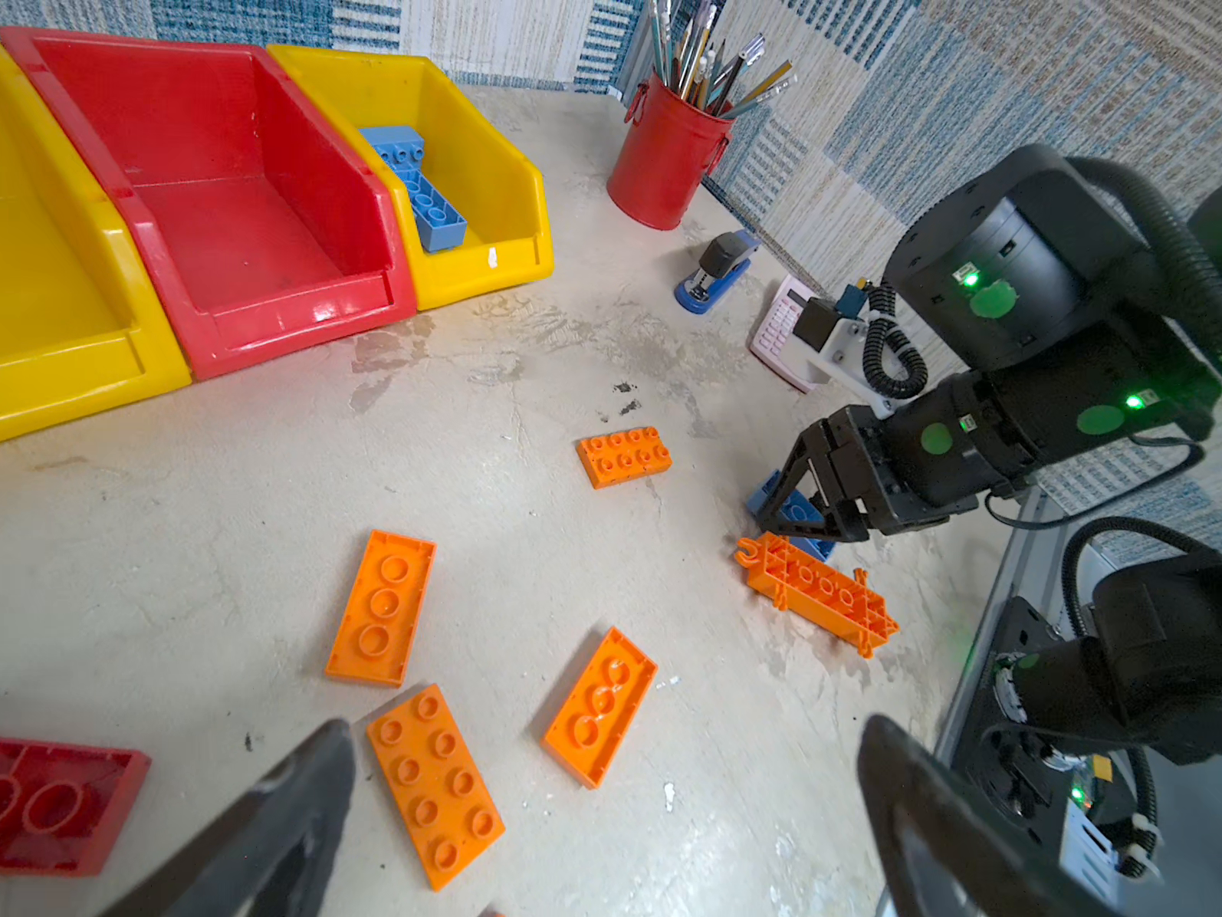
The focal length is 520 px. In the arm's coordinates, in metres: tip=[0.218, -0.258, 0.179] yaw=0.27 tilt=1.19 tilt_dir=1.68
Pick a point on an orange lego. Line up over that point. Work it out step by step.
Orange lego: at (452, 819)
Where the gripper would land: (451, 828)
Gap right in the picture: about 0.000 m
Gap up in the picture: about 0.002 m
Picture right, in the arm's axes = (cos(yaw), sin(yaw)) = (cos(0.27), sin(0.27)) = (0.964, 0.267)
Picture up, in the arm's axes = (-sin(yaw), cos(yaw)) = (-0.267, 0.964)
Move = gap right * picture right + gap up * picture up = 0.000 * (0.964, 0.267) + 0.002 * (-0.267, 0.964) = (-0.001, 0.002) m
Target = tip + move = (0.218, -0.258) + (-0.001, 0.002) = (0.217, -0.256) m
Distance to move = sqrt((-0.001)^2 + 0.002^2) = 0.002 m
Lined up to begin with (within 0.02 m)? 0.002 < 0.02, so yes
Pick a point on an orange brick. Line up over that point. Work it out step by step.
Orange brick: at (381, 618)
Where the gripper would land: (451, 828)
Gap right in the picture: about -0.045 m
Gap up in the picture: about 0.073 m
Picture right, in the arm's axes = (cos(yaw), sin(yaw)) = (cos(0.27), sin(0.27)) = (0.964, 0.267)
Picture up, in the arm's axes = (-sin(yaw), cos(yaw)) = (-0.267, 0.964)
Move = gap right * picture right + gap up * picture up = -0.045 * (0.964, 0.267) + 0.073 * (-0.267, 0.964) = (-0.063, 0.058) m
Target = tip + move = (0.218, -0.258) + (-0.063, 0.058) = (0.155, -0.200) m
Distance to move = sqrt((-0.063)^2 + 0.058^2) = 0.086 m
Lined up to begin with (within 0.02 m)? 0.086 >= 0.02, so no
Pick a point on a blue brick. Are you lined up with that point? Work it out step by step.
Blue brick: at (799, 512)
Where the gripper would land: (451, 828)
Gap right in the picture: about 0.208 m
Gap up in the picture: about 0.176 m
Picture right, in the arm's axes = (cos(yaw), sin(yaw)) = (cos(0.27), sin(0.27)) = (0.964, 0.267)
Picture up, in the arm's axes = (-sin(yaw), cos(yaw)) = (-0.267, 0.964)
Move = gap right * picture right + gap up * picture up = 0.208 * (0.964, 0.267) + 0.176 * (-0.267, 0.964) = (0.154, 0.225) m
Target = tip + move = (0.218, -0.258) + (0.154, 0.225) = (0.372, -0.033) m
Distance to move = sqrt(0.154^2 + 0.225^2) = 0.273 m
Lined up (within 0.02 m)? 0.273 >= 0.02, so no
